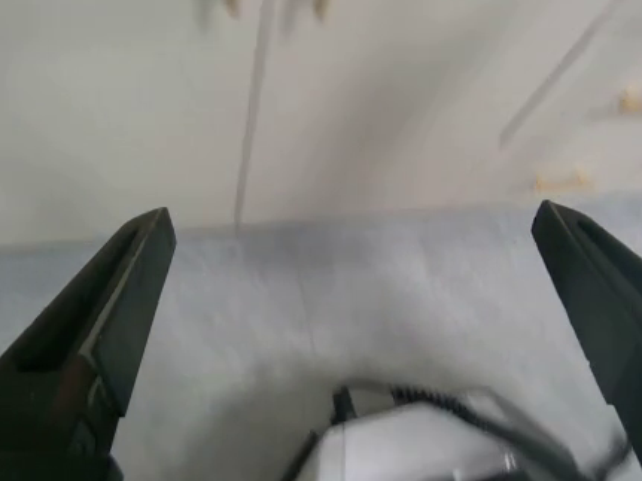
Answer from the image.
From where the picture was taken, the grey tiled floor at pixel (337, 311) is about 90 cm away.
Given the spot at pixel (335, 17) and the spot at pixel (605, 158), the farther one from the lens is the spot at pixel (605, 158).
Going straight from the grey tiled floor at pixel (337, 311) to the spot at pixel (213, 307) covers 22 cm.
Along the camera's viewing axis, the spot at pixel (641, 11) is 57 cm out.
